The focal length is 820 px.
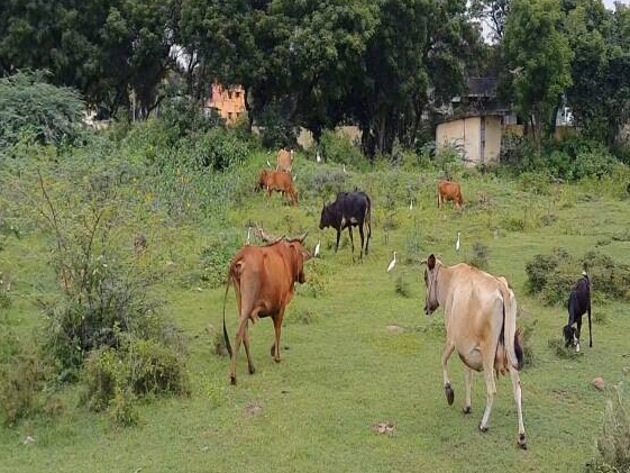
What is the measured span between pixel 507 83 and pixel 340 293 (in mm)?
22140

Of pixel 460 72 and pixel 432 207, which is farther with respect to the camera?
pixel 460 72

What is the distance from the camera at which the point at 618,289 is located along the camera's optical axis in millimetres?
11983

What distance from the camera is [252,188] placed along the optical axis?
66.8 feet

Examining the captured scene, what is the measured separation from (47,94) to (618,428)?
1988cm

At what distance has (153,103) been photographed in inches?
1301

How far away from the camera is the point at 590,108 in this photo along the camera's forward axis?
102 feet

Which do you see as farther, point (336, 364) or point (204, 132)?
point (204, 132)

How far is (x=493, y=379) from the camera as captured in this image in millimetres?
6782

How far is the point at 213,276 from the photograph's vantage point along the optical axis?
1256 cm

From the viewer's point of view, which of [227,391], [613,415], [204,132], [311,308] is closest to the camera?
[613,415]

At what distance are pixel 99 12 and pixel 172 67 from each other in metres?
3.36

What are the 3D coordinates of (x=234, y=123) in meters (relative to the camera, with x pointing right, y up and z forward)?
(-2.91, 4.08, 29.38)

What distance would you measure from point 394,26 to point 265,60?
17.1ft

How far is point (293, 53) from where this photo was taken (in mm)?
26749

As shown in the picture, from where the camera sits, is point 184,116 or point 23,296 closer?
point 23,296

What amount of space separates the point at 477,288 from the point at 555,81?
944 inches

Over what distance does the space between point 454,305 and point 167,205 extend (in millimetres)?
8093

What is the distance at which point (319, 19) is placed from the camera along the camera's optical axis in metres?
26.4

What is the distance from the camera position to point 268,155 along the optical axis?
25.3m

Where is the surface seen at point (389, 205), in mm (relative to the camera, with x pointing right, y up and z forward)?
(1779, 755, 19672)

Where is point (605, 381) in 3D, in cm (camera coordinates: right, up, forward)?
(295, -147, 834)

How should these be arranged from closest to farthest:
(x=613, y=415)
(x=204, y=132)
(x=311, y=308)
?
1. (x=613, y=415)
2. (x=311, y=308)
3. (x=204, y=132)
